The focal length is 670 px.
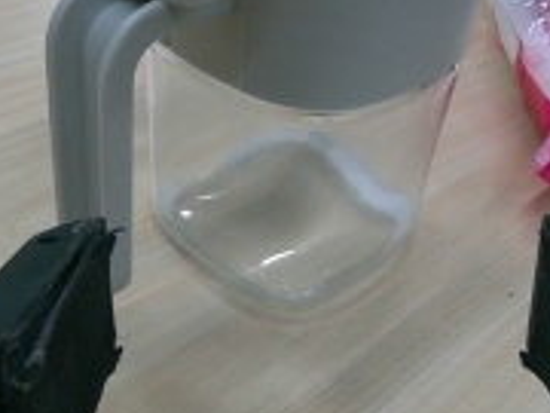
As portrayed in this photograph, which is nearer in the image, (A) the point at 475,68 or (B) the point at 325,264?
(B) the point at 325,264

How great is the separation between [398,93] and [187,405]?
0.295 feet

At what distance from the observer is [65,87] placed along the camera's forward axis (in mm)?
138

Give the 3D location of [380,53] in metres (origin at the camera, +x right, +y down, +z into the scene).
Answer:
(0.022, -0.032, 0.138)

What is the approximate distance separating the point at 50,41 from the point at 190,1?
3.4cm

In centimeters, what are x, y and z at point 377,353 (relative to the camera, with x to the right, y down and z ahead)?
(2.8, 4.0, 18.0)

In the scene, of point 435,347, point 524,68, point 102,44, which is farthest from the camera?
point 524,68

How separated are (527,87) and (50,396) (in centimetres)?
24.3

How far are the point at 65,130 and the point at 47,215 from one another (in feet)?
0.258

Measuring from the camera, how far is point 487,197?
239 mm

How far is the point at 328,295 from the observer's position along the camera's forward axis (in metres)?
0.194

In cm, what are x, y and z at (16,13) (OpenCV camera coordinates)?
(-12.7, -9.5, 32.6)

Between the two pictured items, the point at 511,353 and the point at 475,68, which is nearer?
the point at 511,353

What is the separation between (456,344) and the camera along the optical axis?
185 mm

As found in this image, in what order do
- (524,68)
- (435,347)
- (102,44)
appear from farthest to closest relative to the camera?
(524,68) > (435,347) > (102,44)

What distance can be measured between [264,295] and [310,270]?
0.015 meters

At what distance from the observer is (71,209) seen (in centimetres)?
15.3

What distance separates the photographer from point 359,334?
7.28 inches

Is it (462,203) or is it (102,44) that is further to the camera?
(462,203)

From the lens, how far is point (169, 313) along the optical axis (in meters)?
0.186

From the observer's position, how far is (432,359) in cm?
18.0

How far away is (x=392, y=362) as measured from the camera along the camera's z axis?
178 millimetres

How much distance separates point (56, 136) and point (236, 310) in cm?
7.2
